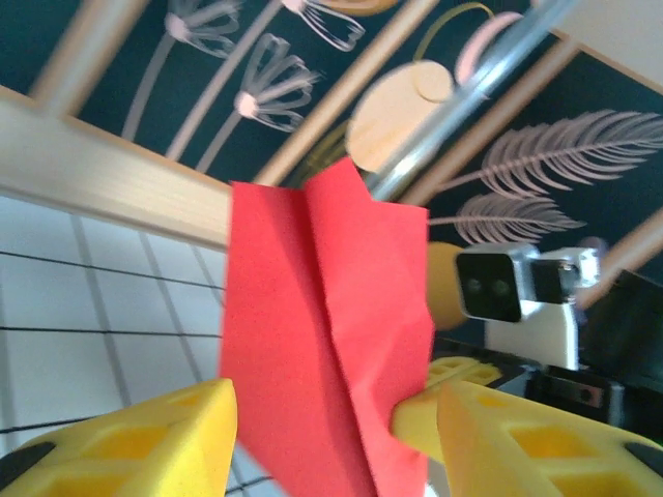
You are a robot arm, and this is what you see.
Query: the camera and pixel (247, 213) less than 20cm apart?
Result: Yes.
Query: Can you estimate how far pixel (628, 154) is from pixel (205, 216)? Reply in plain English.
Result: Best guess: 75cm.
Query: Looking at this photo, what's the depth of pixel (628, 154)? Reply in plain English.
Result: That's 70cm.
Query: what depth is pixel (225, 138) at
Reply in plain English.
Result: Looks like 65cm.
